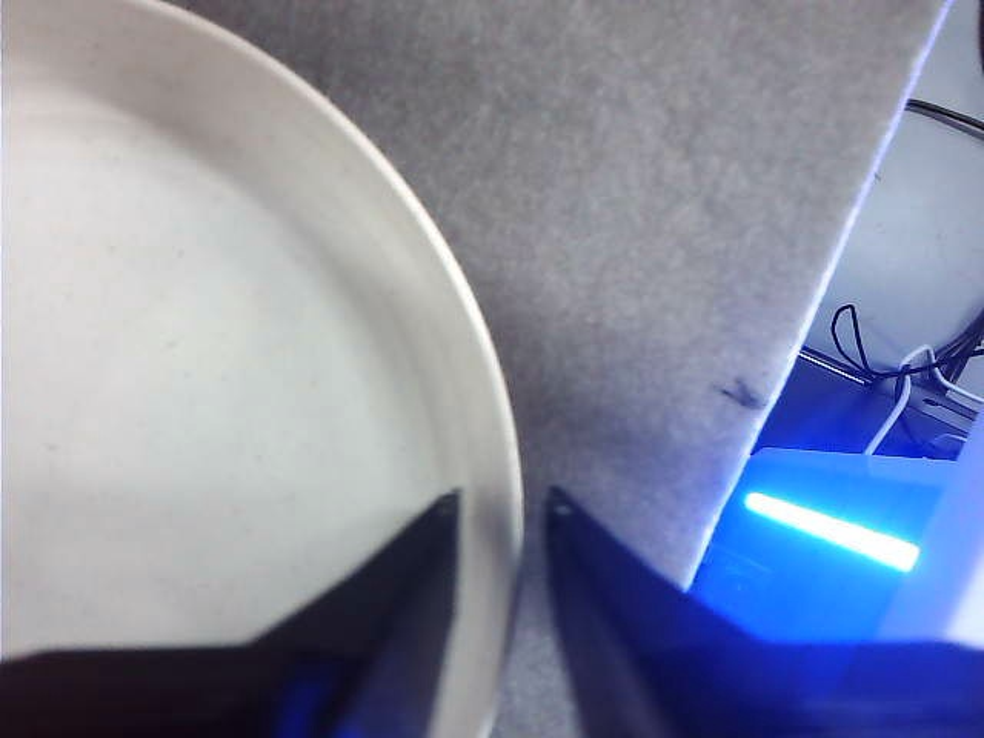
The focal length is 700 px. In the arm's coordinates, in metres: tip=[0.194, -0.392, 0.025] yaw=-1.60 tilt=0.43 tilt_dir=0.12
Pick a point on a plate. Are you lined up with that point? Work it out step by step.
Plate: at (251, 368)
Spot straight below the gripper: (503, 511)
Offset right in the picture ≈ -0.053 m
Offset up in the picture ≈ 0.028 m
Picture right, in the arm's axes = (cos(yaw), sin(yaw)) = (cos(-1.60), sin(-1.60)) = (-0.029, -1.000)
Picture up, in the arm's axes = (-sin(yaw), cos(yaw)) = (1.000, -0.029)
Move = offset right * picture right + offset up * picture up = -0.053 * (-0.029, -1.000) + 0.028 * (1.000, -0.029) = (0.030, 0.052) m
New position = tip + move = (0.194, -0.392) + (0.030, 0.052) = (0.224, -0.340) m
Distance to move = sqrt(0.030^2 + 0.052^2) = 0.060 m
Lined up (within 0.02 m)? 0.060 >= 0.02, so no
